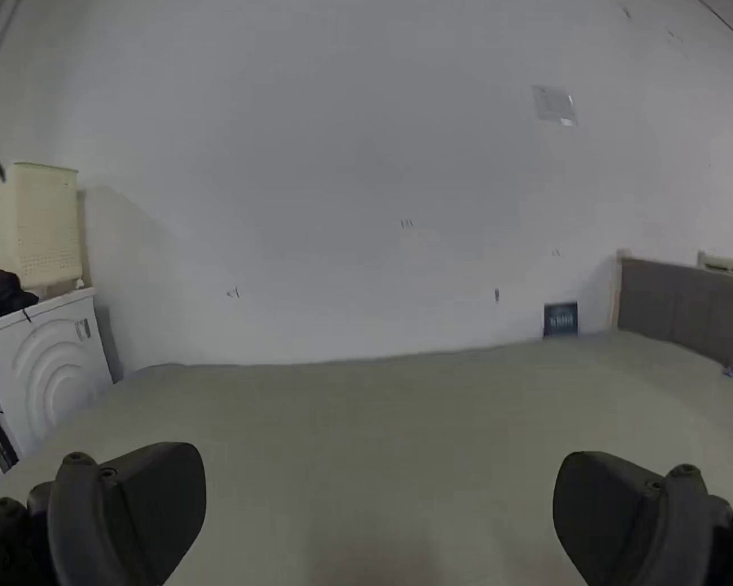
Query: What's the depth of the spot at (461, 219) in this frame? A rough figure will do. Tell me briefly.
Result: 111 cm.
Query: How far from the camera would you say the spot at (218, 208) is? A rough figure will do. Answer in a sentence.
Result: I'd estimate 107 cm.
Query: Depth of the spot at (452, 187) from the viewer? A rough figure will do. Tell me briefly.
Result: Somewhere near 109 cm.
